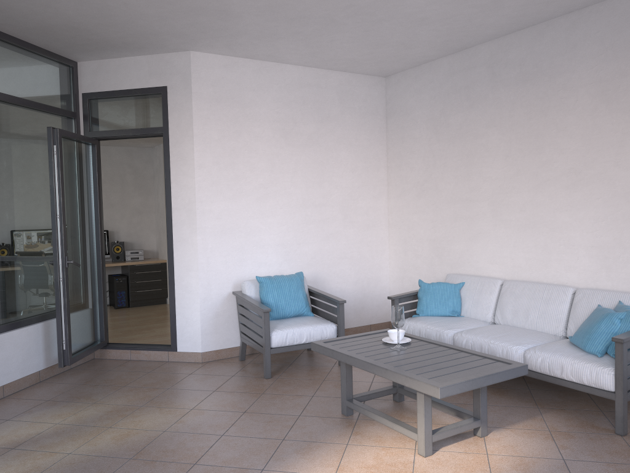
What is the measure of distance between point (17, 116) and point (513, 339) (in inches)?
172

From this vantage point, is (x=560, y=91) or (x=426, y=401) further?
(x=560, y=91)

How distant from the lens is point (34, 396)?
14.1 ft

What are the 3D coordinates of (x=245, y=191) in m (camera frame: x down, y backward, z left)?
(-0.44, -5.34, 0.68)

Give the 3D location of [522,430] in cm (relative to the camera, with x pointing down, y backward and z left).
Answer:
(121, -340, -129)

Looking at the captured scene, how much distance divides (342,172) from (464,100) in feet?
4.80

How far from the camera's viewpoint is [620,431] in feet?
10.8

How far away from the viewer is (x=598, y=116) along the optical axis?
4.14 m

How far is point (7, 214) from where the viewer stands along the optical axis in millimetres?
4436

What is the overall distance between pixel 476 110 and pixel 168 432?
3.82 metres

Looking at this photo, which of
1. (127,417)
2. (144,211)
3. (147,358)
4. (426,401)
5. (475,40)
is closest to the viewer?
(426,401)

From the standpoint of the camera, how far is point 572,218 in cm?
435

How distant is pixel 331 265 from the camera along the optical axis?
232 inches

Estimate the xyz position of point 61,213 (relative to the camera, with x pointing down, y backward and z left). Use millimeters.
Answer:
(-193, -4573, 2127)

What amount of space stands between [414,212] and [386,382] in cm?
212

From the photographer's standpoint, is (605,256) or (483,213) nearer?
(605,256)

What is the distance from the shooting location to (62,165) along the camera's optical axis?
181 inches

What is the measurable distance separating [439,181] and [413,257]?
0.90 metres

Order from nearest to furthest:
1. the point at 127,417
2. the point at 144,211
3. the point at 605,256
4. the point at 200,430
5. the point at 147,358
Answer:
the point at 200,430
the point at 127,417
the point at 605,256
the point at 147,358
the point at 144,211

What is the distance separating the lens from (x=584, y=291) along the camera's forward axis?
409cm

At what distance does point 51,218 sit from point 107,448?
2.13 m

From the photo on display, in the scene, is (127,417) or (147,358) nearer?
(127,417)

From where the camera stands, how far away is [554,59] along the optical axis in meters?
4.43
